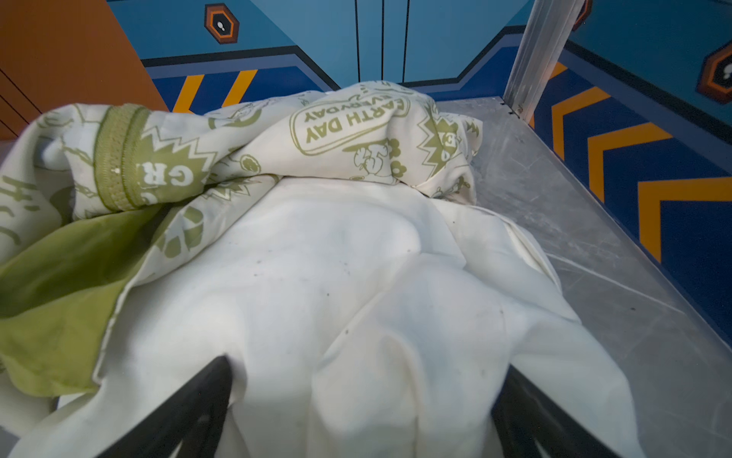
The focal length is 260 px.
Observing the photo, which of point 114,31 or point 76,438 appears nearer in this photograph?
point 76,438

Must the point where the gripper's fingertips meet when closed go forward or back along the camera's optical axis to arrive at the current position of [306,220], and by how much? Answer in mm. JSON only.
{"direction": "forward", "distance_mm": 43}

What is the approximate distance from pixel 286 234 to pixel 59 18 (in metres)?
0.491

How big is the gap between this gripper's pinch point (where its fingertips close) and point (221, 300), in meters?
0.057

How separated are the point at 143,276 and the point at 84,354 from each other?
3.0 centimetres

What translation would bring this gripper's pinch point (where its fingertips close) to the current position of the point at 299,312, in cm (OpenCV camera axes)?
(-2.2, -1.8, 0.5)

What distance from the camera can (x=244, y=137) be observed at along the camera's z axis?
0.466 feet

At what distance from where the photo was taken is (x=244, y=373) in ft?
0.291

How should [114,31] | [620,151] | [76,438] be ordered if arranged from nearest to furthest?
[76,438], [620,151], [114,31]

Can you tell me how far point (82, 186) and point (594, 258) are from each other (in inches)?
13.83

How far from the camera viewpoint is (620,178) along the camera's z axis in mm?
298

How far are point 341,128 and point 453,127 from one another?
0.094 metres

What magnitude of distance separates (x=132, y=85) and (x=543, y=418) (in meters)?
0.579

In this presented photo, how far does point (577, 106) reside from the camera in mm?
347

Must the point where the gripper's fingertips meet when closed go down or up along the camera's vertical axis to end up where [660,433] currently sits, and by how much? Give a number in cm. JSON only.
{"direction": "down", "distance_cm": 6.4}

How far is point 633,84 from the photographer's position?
0.277 meters

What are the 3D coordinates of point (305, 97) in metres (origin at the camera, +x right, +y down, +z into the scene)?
(-0.036, -0.081, 0.179)

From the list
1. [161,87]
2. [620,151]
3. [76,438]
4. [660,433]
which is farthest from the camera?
[161,87]

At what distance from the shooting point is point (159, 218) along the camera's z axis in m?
0.141

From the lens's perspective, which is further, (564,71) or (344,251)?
(564,71)

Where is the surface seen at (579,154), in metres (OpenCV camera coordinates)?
(0.301, -0.086, 0.348)

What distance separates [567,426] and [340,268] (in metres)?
0.084

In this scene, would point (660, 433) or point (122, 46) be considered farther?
point (122, 46)

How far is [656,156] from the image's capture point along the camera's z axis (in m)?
0.261

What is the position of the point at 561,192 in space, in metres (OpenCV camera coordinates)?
(0.216, -0.029, 0.273)

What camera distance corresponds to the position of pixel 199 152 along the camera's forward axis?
13.1 cm

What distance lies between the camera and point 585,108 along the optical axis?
33.6 centimetres
